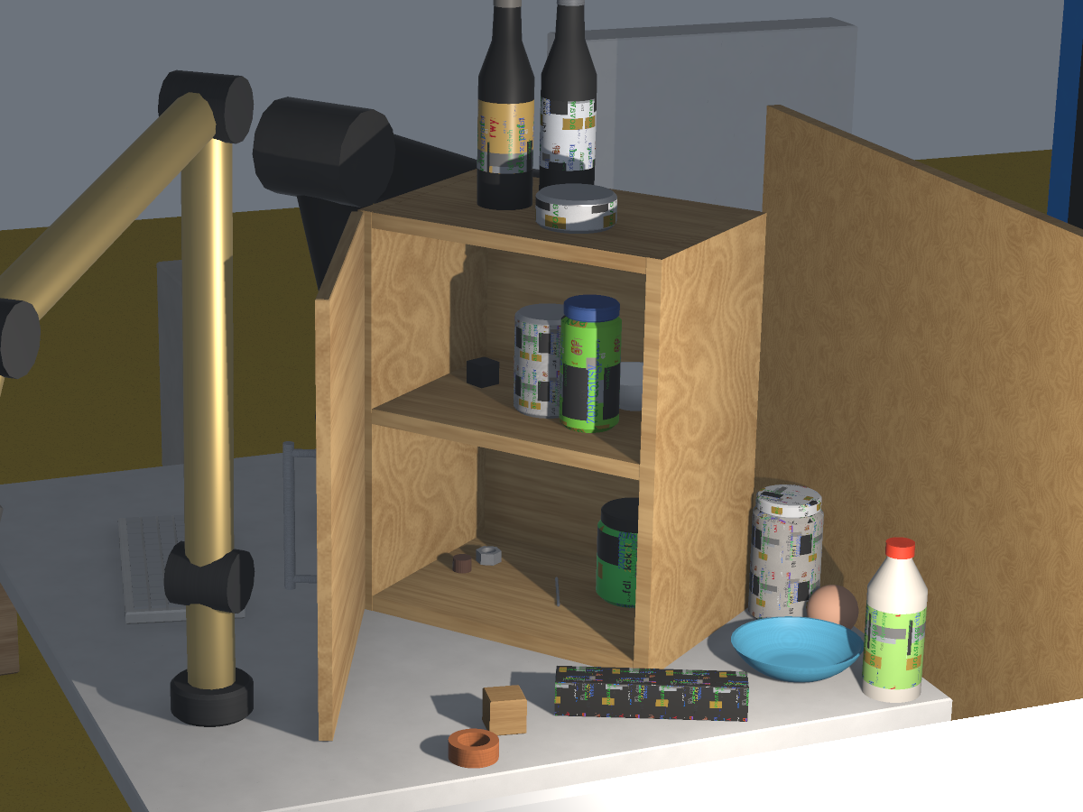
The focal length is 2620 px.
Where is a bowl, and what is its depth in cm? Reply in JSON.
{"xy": [797, 648], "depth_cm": 281.3}
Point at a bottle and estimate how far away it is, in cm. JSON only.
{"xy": [894, 627], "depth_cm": 267.4}
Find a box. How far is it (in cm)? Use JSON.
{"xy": [652, 693], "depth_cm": 264.2}
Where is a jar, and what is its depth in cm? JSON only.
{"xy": [785, 550], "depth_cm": 285.3}
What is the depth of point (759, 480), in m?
3.689
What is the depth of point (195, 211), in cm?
247.6
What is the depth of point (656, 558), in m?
2.710
